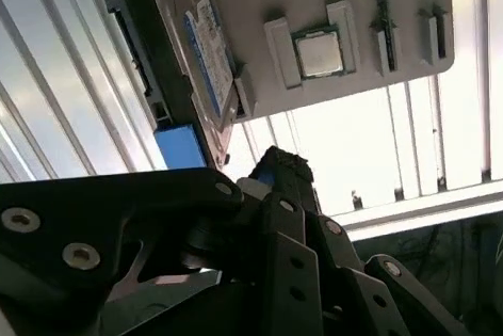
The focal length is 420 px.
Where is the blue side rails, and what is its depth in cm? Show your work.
Pixel: (178, 144)
Opposite edges: (162, 154), (199, 142)
Size in the image = √((199 − 162)² + (154 − 142)²) = 39 px
Actual size ≈ 2.0 cm
Distance from the camera = focal length × actual size ÷ size in the image = 420 × 2.0 ÷ 39 = 21.5 cm
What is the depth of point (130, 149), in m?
0.394
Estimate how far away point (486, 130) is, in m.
0.369
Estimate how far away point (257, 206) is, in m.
0.128
